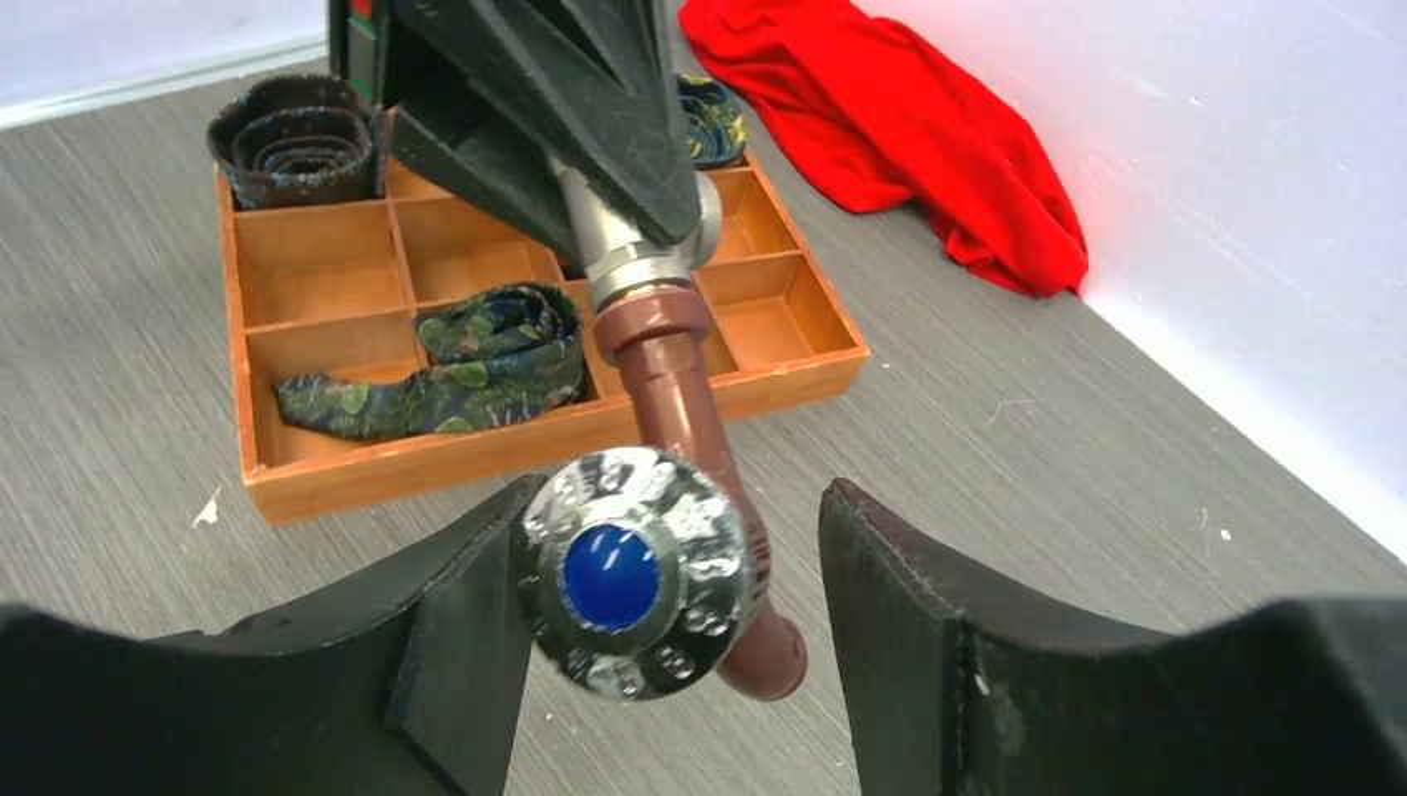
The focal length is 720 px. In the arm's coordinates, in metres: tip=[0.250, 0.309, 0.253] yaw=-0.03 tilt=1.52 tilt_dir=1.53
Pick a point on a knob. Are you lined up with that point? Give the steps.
Knob: at (632, 554)
Where the gripper would land if lowered vertically: (582, 740)
Offset right in the picture ≈ -0.012 m, after correcting for the viewing angle (in raw pixels, the point is right of the landing spot)
Offset up in the picture ≈ -0.025 m, after correcting for the viewing angle (in raw pixels, the point is above the landing spot)
Picture right, in the arm's axes = (cos(yaw), sin(yaw)) = (cos(-0.03), sin(-0.03)) = (1.000, -0.030)
Picture up, in the arm's axes = (-sin(yaw), cos(yaw)) = (0.030, 1.000)
Move = offset right × picture right + offset up × picture up = -0.012 × (1.000, -0.030) + (-0.025) × (0.030, 1.000) = (-0.013, -0.025) m
Target = tip + move = (0.250, 0.309) + (-0.013, -0.025) = (0.237, 0.284) m
Distance to move = √((-0.013)² + (-0.025)²) = 0.028 m
Lined up (within 0.02 m)? 0.028 ≥ 0.02, so no
